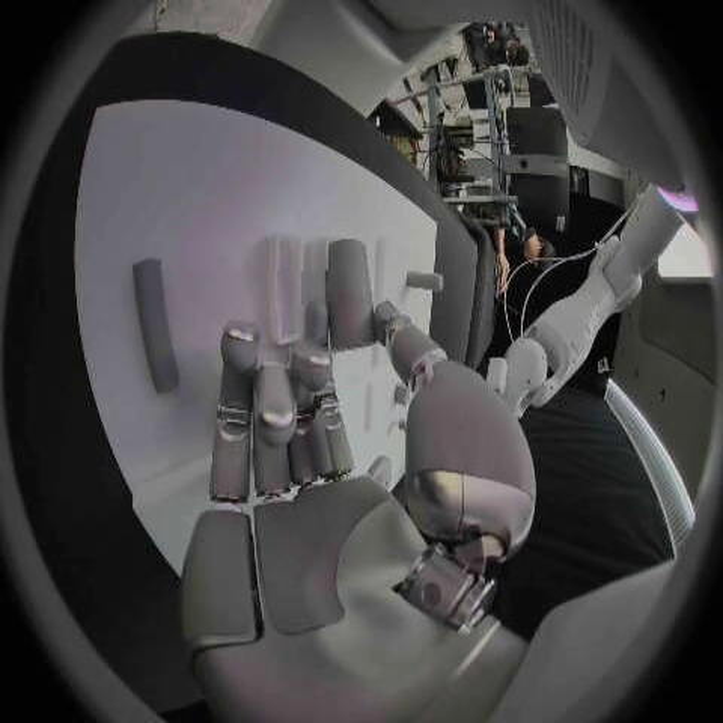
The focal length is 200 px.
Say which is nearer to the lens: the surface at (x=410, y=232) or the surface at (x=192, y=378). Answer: surface at (x=192, y=378)
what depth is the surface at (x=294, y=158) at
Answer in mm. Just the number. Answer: 108
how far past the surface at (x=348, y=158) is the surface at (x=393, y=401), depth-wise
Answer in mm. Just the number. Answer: 126
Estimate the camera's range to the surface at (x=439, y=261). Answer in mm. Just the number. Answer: 316
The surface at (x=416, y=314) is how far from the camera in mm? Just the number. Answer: 267
